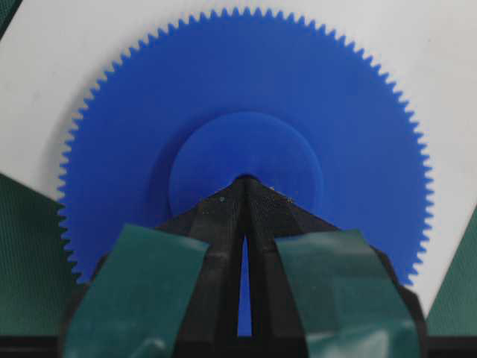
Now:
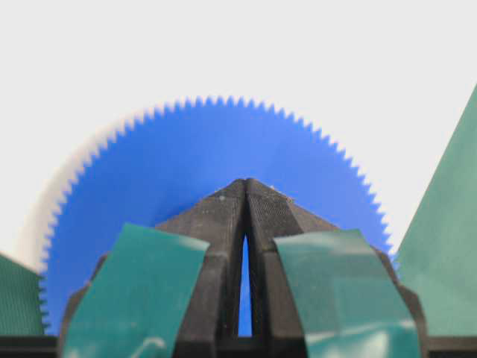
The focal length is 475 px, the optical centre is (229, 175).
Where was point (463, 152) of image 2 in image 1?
out of view
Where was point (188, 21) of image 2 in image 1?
out of view
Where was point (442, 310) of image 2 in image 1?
out of view
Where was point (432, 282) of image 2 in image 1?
out of view
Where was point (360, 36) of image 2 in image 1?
out of view
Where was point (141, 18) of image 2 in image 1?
out of view
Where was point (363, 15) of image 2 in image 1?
out of view
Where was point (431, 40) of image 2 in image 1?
out of view
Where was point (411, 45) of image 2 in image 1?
out of view
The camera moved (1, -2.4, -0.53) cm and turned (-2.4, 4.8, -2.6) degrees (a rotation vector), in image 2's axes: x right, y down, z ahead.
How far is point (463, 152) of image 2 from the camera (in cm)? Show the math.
In image 1: out of view, so can't triangulate
Depth by eye ≈ 23.0 cm
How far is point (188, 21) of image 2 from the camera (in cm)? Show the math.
In image 1: out of view, so can't triangulate
Depth by eye ≈ 20.4 cm
